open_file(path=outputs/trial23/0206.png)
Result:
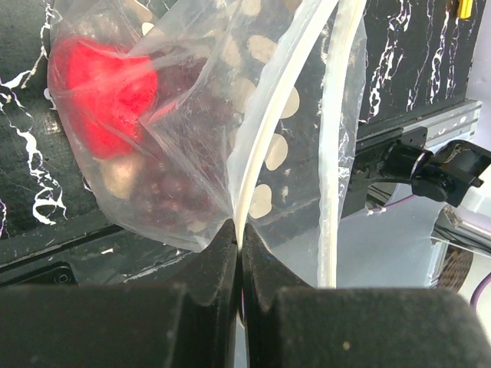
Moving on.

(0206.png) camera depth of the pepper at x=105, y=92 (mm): 269
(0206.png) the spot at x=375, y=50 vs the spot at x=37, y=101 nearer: spot at x=37, y=101
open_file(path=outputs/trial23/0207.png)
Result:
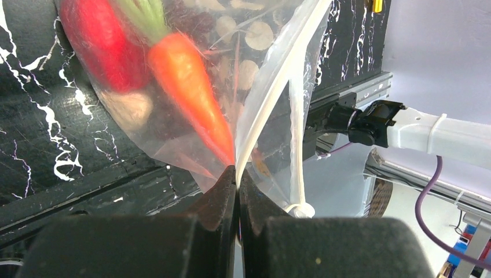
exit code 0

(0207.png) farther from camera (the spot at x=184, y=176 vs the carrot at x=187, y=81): spot at x=184, y=176
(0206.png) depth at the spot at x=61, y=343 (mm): 30
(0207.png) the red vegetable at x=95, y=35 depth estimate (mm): 211
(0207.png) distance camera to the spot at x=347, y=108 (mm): 540
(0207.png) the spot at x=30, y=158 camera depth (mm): 254
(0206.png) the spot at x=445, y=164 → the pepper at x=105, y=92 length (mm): 441
